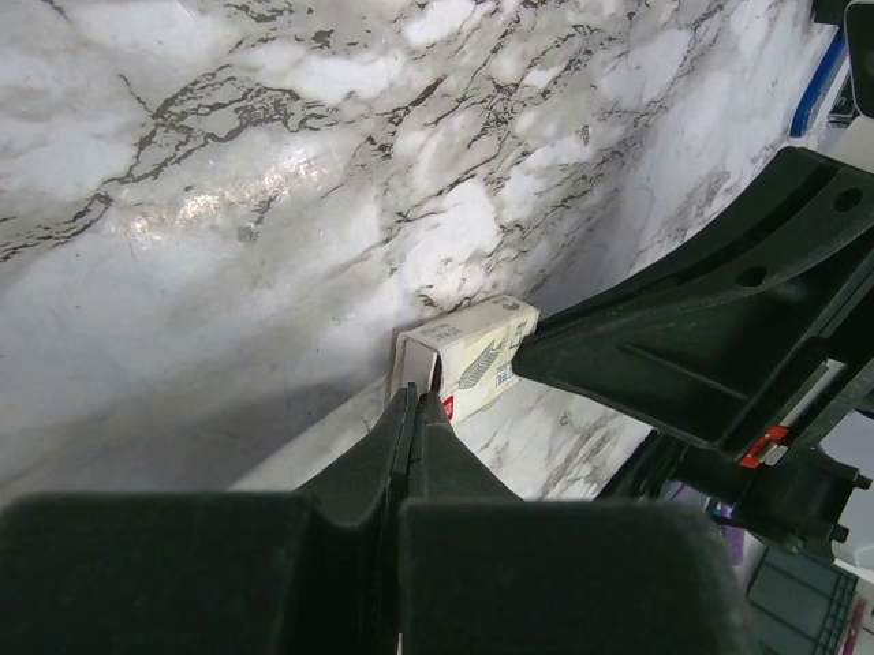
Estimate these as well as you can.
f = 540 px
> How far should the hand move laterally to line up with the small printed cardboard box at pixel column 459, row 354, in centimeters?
1.2 cm right
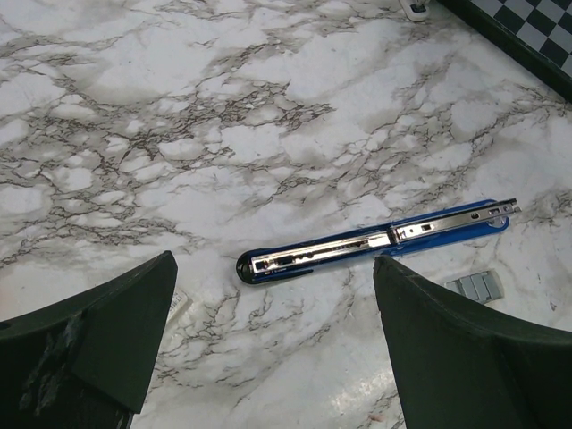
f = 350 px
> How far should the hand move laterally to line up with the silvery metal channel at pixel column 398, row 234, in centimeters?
10.5 cm right
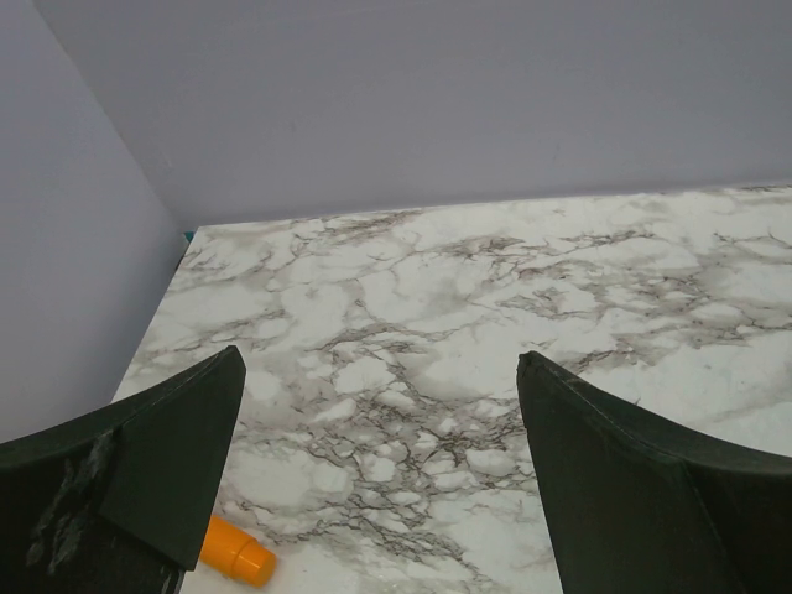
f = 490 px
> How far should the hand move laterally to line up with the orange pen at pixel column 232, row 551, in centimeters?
11.7 cm left
